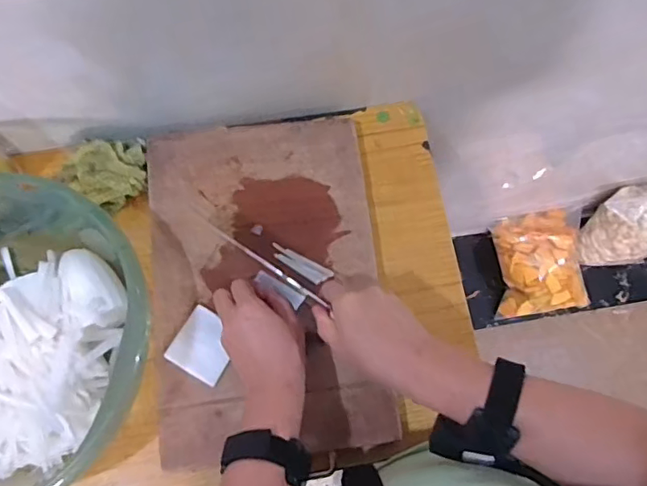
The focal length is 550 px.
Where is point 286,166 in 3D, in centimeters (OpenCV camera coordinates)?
(-4.2, -8.5, 61.3)

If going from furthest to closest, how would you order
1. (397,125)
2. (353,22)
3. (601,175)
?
(601,175) > (397,125) > (353,22)

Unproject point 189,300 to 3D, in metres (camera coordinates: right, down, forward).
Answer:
(-0.141, 0.060, 0.575)

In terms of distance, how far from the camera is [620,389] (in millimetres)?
1301

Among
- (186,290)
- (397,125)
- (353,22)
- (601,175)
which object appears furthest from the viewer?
(601,175)

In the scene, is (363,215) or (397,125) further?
(397,125)

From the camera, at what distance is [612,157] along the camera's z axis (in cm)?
122.6

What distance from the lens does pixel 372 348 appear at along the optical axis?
0.44m

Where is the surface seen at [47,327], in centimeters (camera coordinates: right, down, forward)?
(-26.0, 7.9, 51.4)

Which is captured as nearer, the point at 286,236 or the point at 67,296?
the point at 67,296

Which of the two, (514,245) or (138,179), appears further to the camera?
(514,245)

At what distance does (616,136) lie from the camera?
3.930ft

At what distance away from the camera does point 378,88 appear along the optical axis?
2.071 feet

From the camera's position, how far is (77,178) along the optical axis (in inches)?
23.30

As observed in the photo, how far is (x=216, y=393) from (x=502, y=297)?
3.076 ft

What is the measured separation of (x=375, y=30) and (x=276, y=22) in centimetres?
11.0

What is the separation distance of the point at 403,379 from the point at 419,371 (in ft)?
0.05

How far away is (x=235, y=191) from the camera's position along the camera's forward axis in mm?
606

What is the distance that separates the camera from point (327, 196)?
24.06 inches

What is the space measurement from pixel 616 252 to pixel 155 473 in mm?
1132

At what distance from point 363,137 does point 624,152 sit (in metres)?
0.84

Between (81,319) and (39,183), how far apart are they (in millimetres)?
136

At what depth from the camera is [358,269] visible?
0.59 meters
